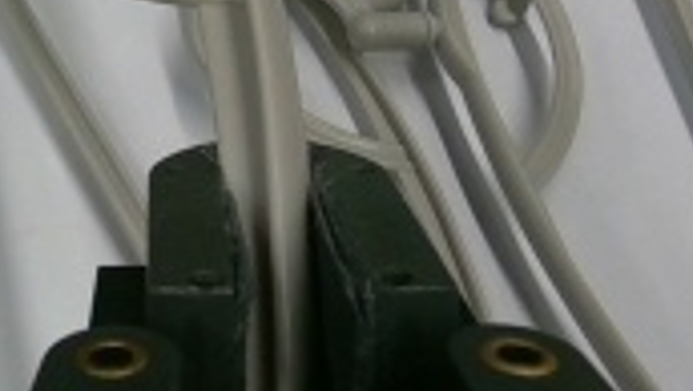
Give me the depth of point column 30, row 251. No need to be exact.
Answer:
around 25 centimeters
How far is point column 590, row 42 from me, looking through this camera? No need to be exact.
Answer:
around 34 centimeters
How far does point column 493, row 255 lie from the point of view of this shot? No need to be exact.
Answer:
around 29 centimeters
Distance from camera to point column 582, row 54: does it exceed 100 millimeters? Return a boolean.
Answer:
true
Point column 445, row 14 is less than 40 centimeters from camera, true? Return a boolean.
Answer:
true
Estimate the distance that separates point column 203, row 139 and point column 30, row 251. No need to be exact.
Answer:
around 7 centimeters
